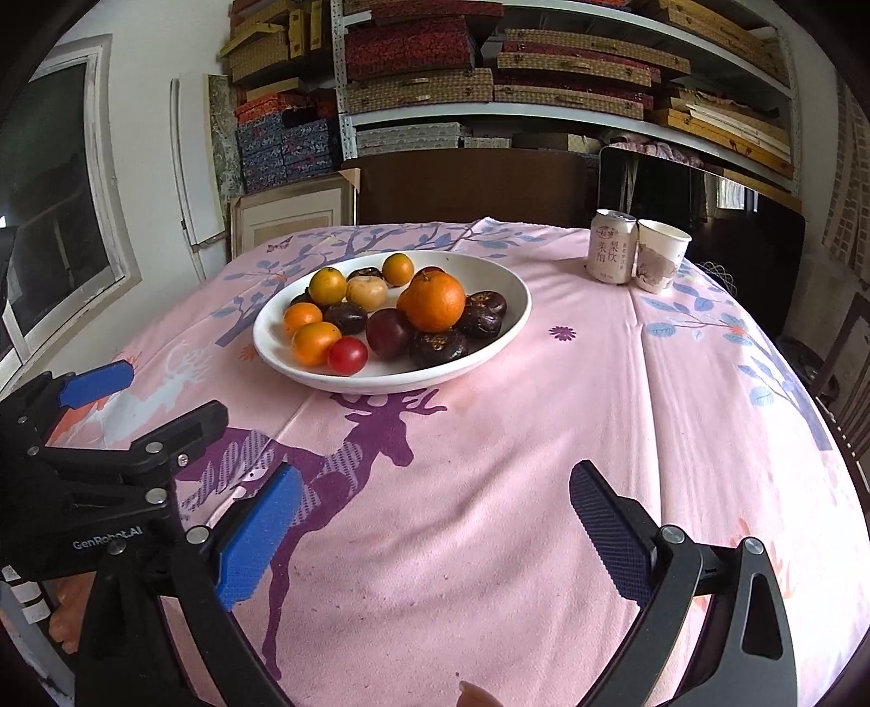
Q1. distance camera the bigger orange at (433,300)
Round it.
A1. roughly 23 cm

Q2. What distance separates the paper cup at (663,244) from the camera? Round it.
A2. roughly 31 cm

Q3. In the real world, how wide is the bigger orange at (433,300)? Round it.
A3. roughly 4 cm

Q4. What's farther from the viewpoint: the plate at (400,381) or the can at (608,264)?
A4. the can

